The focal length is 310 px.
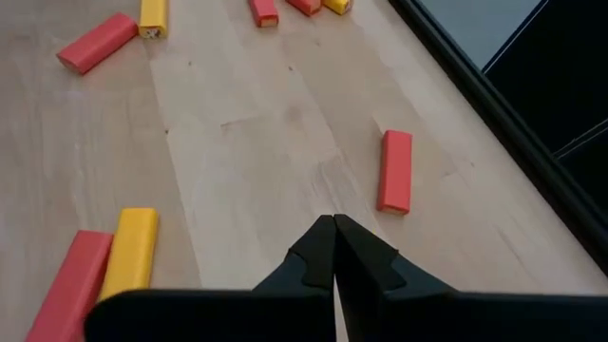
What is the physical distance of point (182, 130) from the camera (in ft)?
0.883

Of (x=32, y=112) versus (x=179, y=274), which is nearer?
(x=179, y=274)

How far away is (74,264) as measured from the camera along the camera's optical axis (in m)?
0.196

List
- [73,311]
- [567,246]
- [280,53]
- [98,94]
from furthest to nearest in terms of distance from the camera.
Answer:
[280,53], [98,94], [567,246], [73,311]

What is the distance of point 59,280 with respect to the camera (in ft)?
0.626

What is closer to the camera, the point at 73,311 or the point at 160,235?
the point at 73,311

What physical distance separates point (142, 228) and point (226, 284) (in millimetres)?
70

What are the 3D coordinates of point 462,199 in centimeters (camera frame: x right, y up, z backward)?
(13.7, -2.4, -26.6)

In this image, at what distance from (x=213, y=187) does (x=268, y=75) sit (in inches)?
5.27

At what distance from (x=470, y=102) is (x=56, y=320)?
38.9 cm

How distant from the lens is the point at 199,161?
256 millimetres

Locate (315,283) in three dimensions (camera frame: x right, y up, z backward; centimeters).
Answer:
(0.2, -2.1, -5.9)

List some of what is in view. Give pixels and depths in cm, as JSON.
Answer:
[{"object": "red block", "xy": [396, 171], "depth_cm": 25.6}, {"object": "yellow block", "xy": [130, 252], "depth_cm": 20.2}]

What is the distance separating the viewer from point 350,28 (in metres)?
0.363

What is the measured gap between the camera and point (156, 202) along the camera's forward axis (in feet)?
0.771

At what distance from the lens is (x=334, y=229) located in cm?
8.9

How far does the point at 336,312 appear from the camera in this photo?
0.695ft

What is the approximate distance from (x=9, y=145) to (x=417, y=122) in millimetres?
356
